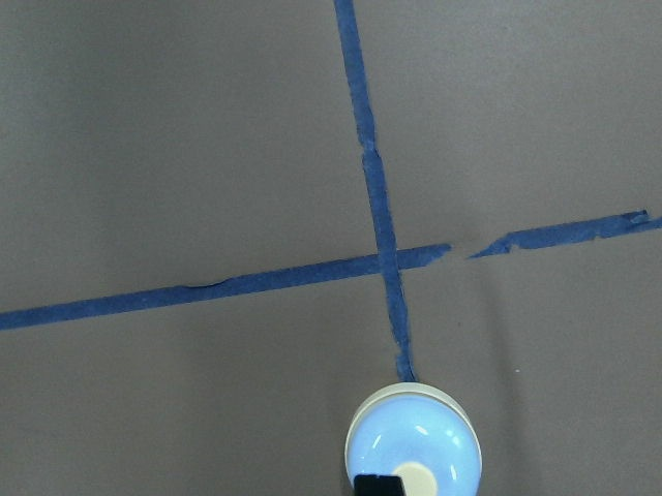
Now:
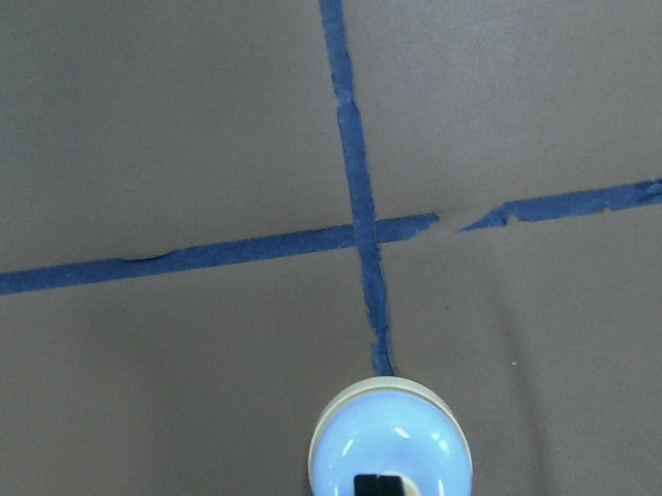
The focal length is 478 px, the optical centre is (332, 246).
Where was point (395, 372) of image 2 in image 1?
[416, 378]
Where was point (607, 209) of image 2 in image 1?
[598, 237]
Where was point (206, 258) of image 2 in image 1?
[255, 285]
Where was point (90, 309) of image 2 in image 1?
[162, 328]
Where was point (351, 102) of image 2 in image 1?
[373, 150]
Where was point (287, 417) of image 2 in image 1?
[326, 416]
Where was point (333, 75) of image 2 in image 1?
[358, 128]
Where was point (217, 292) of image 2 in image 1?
[266, 313]
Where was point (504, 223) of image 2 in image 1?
[507, 251]
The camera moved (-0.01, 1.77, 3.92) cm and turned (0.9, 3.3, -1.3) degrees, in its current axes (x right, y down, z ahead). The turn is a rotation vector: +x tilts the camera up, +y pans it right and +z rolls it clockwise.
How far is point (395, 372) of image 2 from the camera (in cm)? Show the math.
Same point in image 1: (416, 378)
Lens distortion: small
Corrected for the turn = (416, 378) rotated by (-0.9, -3.3, 1.3) degrees = (385, 387)
Disparity in y = 387 - 372 = 15 px
Pixels from centre = 387 - 246 = 141 px
Depth = (focal length × move down - pixels from centre × move ahead) / disparity = (478 × 1.77 - 141 × 3.92) / 15 = (846.06 - 552.72) / 15 = 293.34 / 15 = 19.6 cm
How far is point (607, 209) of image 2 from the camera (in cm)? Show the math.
Same point in image 1: (598, 237)
Lens distortion: small
Corrected for the turn = (598, 237) rotated by (-0.9, -3.3, 1.3) degrees = (563, 250)
Disparity in x = 563 - 607 = -44 px
Pixels from centre = 563 - 332 = 231 px
Depth = (focal length × move right - pixels from centre × move ahead) / disparity = (478 × (-0.01) - 231 × 3.92) / (-44) = (-4.78 - 905.52) / (-44) = -910.3 / (-44) = 20.7 cm
